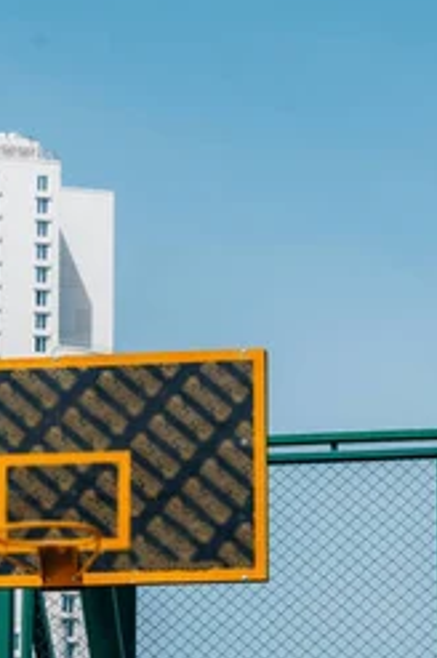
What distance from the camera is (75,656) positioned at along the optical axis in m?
12.8

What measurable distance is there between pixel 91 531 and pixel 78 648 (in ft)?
9.66

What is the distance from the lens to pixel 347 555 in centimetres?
1103

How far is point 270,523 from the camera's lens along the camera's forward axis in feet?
34.7

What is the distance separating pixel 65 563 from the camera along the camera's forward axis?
991cm

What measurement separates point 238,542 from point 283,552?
1.04m

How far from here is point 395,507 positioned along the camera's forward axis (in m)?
11.0

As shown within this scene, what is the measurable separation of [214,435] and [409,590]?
1.27 metres

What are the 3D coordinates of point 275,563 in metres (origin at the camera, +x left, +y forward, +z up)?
(-0.26, 11.13, -1.08)

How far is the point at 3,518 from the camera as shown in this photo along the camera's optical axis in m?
10.2

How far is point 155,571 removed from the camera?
10071 millimetres

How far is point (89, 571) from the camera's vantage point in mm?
9972

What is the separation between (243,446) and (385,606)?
45.7 inches

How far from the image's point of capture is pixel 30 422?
1043cm

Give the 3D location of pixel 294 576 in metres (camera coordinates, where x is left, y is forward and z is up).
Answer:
(-0.35, 11.09, -1.13)

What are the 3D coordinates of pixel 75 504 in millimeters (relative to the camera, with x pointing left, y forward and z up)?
(599, 10182, -738)

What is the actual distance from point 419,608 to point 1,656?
1.87m

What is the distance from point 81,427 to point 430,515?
165 cm
